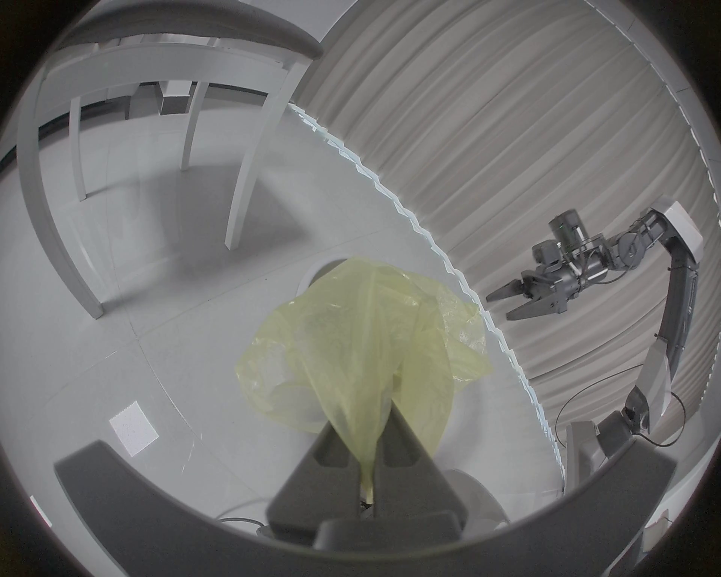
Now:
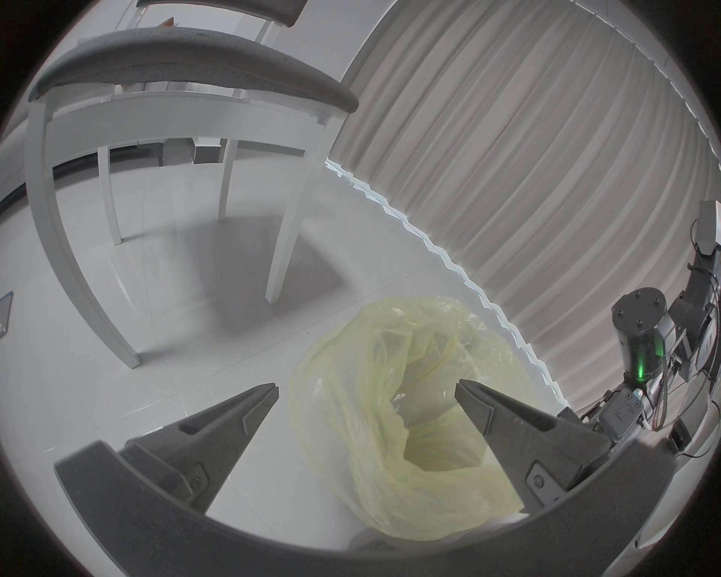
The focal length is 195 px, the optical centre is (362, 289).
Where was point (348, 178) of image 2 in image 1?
[322, 133]
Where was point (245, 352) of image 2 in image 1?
[204, 297]
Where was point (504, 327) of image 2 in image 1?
[465, 293]
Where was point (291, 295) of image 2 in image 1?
[251, 243]
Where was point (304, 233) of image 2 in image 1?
[266, 181]
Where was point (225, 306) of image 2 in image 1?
[185, 253]
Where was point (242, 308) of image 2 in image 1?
[202, 254]
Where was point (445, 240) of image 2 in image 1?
[415, 204]
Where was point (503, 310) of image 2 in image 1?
[465, 276]
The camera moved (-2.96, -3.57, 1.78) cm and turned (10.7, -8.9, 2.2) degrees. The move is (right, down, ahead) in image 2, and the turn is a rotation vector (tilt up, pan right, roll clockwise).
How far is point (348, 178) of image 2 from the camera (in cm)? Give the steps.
Match in image 1: (322, 133)
Lens distortion: too large to triangulate
Depth ≈ 160.1 cm
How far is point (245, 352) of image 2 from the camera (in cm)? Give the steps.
Match in image 1: (204, 297)
Lens distortion: too large to triangulate
Depth ≈ 34.5 cm
